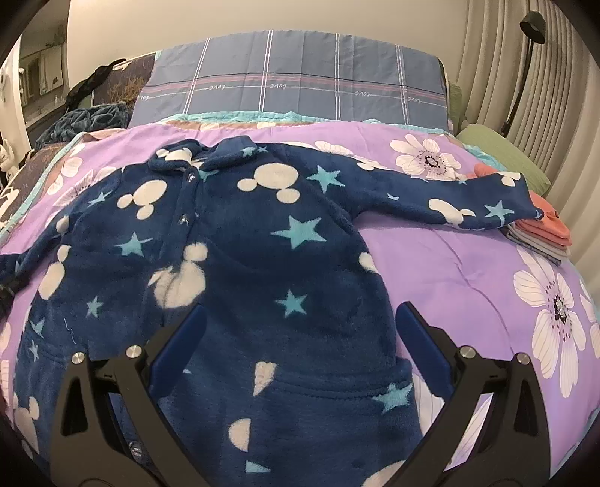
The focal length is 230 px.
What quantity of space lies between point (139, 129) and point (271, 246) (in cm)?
70.1

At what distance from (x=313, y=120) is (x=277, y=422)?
0.899 m

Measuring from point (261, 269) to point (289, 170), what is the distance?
0.169 meters

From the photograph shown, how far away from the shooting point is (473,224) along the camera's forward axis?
26.1 centimetres

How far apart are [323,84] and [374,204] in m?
0.816

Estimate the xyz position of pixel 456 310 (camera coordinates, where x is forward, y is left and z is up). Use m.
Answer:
(0.186, -0.157, -0.074)

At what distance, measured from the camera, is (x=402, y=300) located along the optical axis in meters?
0.194

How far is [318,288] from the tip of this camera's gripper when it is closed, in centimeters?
6.2

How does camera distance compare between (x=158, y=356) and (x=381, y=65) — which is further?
(x=381, y=65)

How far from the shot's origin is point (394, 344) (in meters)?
0.149

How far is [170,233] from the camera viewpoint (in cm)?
23.3

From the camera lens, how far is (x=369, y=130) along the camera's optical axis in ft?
1.954

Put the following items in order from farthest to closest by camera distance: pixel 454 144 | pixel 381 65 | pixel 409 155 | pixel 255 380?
pixel 381 65
pixel 454 144
pixel 409 155
pixel 255 380

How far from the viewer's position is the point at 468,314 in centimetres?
18.1

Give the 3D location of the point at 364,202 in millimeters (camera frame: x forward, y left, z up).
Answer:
(266, -75, 42)

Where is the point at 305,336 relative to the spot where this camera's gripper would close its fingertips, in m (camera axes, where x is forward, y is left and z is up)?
(0.029, -0.002, -0.036)

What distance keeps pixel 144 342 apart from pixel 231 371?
0.075 m

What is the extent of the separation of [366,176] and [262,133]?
0.463 m

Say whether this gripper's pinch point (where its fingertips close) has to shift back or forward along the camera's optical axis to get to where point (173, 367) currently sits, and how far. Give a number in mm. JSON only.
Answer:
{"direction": "back", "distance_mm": 61}

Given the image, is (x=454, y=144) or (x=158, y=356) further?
(x=454, y=144)

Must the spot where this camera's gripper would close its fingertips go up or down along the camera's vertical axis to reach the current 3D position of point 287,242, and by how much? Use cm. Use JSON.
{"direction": "up", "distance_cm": 3.2}

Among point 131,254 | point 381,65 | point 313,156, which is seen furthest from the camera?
point 381,65

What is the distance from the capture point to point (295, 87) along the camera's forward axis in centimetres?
79.6

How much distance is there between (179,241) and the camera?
22.3 cm

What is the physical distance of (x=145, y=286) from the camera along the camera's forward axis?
177 millimetres

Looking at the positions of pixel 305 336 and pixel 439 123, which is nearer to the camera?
pixel 305 336

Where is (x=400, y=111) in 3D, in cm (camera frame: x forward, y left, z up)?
(84.4, -43.9, 56.4)
